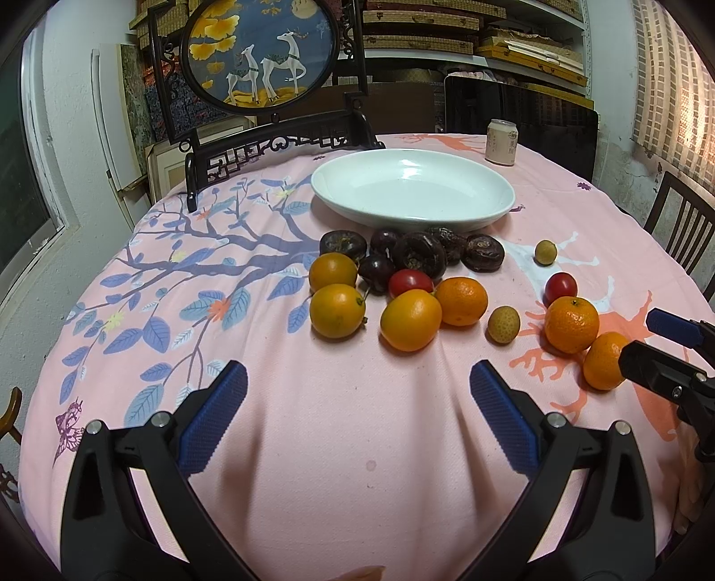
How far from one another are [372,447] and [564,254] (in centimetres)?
27.4

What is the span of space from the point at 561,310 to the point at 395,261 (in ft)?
0.44

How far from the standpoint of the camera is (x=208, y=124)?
0.99 metres

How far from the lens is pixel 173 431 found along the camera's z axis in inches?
2.37

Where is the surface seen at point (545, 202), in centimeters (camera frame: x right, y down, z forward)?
(28.3, -12.2, 33.0)

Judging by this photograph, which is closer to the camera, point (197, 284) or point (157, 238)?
point (197, 284)

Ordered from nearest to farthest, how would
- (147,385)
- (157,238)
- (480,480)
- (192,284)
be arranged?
(480,480) → (147,385) → (192,284) → (157,238)

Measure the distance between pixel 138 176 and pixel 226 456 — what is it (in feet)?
5.16

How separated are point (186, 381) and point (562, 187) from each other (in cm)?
59.1

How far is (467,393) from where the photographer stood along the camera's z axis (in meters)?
0.15

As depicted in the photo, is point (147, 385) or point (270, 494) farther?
point (147, 385)

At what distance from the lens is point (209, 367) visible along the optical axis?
6.67 inches

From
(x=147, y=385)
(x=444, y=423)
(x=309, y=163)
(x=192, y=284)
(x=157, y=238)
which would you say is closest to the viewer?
(x=444, y=423)

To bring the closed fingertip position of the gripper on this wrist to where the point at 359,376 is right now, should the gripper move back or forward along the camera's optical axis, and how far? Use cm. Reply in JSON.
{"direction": "forward", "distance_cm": 3.3}

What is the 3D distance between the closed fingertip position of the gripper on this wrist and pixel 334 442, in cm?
5.3

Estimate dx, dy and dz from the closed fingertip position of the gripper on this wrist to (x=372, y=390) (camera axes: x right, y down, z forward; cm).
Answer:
(0.9, 2.9, 2.5)

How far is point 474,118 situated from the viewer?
3.256 feet

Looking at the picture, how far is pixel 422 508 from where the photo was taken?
0.10 metres

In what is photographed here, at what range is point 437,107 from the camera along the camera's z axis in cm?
104.9

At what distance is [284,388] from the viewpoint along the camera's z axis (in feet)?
0.52

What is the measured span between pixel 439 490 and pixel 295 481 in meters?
0.07

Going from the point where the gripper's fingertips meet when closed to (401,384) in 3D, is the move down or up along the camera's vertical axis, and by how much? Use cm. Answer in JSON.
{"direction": "down", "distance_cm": 2.6}

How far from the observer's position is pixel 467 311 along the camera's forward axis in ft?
0.56

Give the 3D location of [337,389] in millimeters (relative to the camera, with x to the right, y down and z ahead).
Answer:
(-12, 64, 158)

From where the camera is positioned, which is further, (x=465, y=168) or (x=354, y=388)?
(x=465, y=168)

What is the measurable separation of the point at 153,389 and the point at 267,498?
0.12 metres

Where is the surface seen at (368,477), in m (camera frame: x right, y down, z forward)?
(0.005, 0.100, 0.115)
